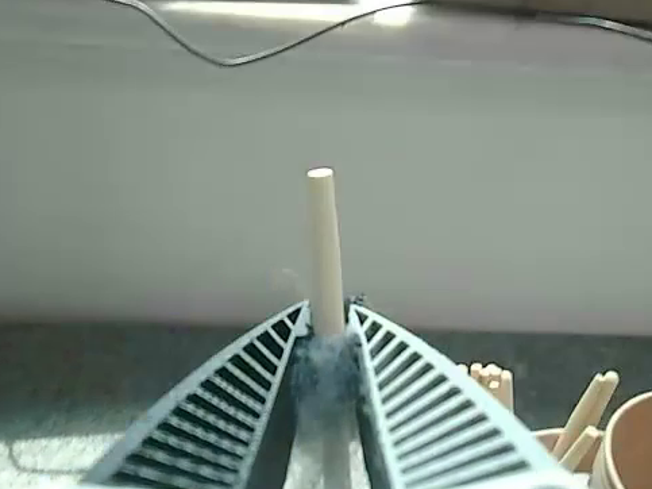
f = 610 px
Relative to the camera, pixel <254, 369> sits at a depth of 11 centimetres.
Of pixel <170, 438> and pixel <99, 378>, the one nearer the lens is pixel <170, 438>.
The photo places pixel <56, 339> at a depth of 52 centimetres.
